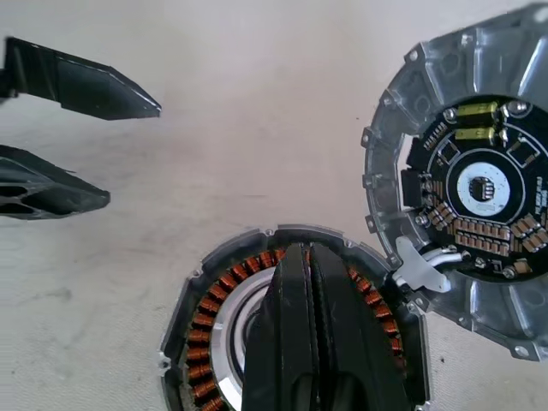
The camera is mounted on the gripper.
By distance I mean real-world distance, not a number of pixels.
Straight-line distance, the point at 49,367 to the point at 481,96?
170 mm or so.
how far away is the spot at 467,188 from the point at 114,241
The distance is about 150 mm.
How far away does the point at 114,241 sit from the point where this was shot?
Approximately 164 mm.
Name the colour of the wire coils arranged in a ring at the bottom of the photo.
Copper-orange
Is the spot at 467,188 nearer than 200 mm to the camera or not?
yes
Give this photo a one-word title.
Disassembly
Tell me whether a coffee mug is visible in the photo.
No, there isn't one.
